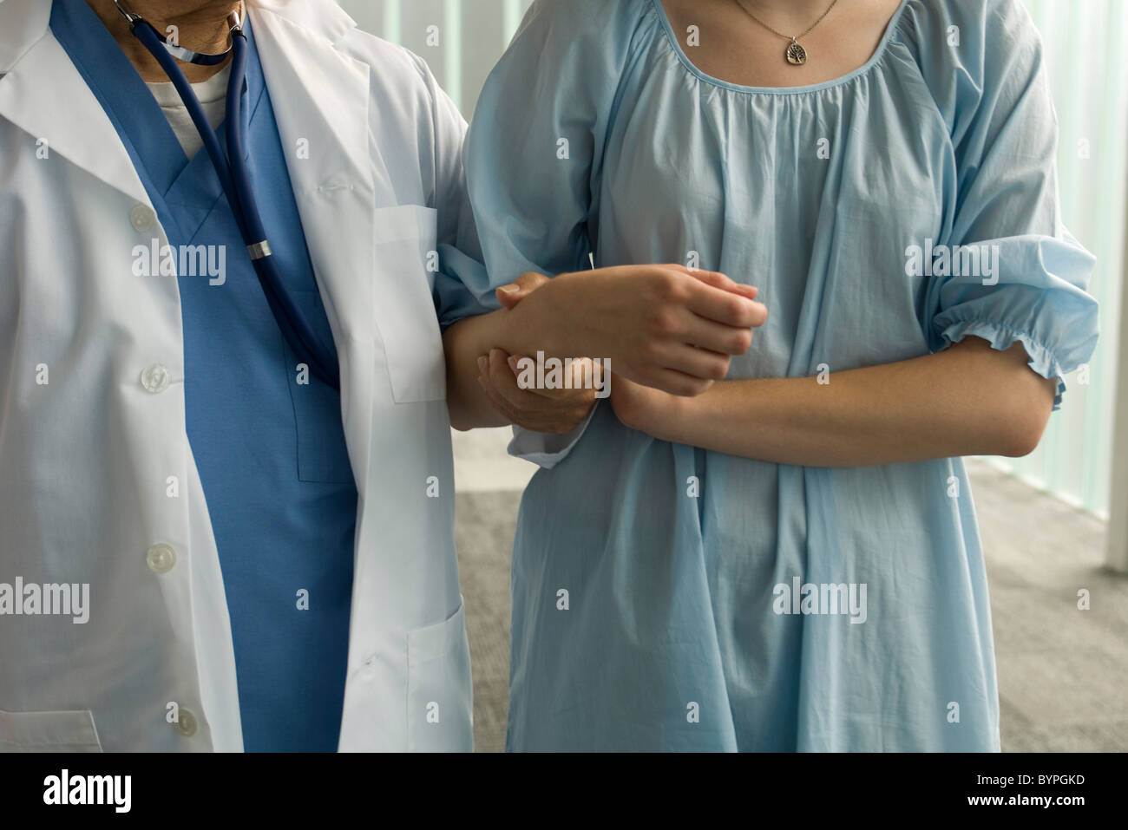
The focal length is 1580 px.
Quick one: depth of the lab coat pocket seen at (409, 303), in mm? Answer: Around 1061 mm.
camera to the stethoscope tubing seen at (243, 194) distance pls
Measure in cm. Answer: The stethoscope tubing seen at (243, 194) sits about 99.3 cm away.
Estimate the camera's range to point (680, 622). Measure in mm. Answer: Depth: 987 mm.
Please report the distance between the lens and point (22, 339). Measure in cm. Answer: 96.0 cm.
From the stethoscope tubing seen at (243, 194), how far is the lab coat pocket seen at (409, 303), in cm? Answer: Around 13.5 cm, point to point.
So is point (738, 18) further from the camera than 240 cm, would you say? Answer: No.
